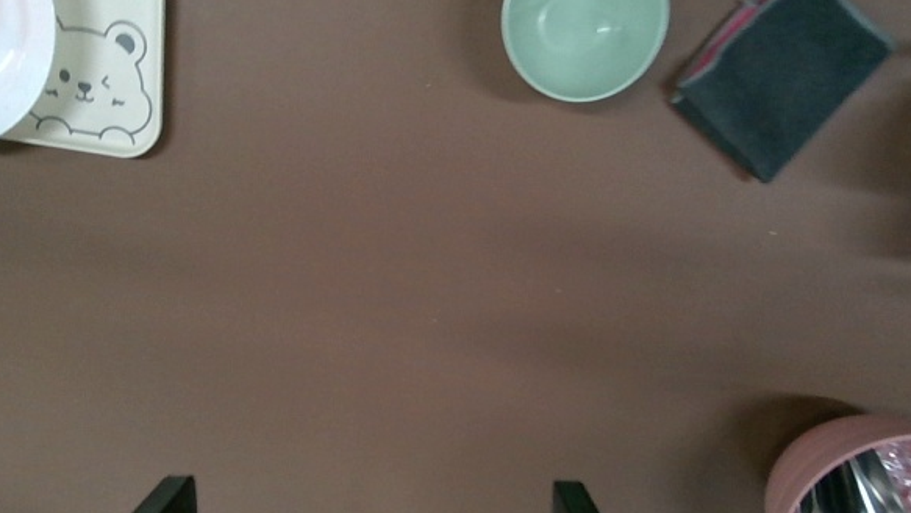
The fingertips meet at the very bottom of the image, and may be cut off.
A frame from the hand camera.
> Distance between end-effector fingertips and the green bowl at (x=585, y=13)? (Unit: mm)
431 mm
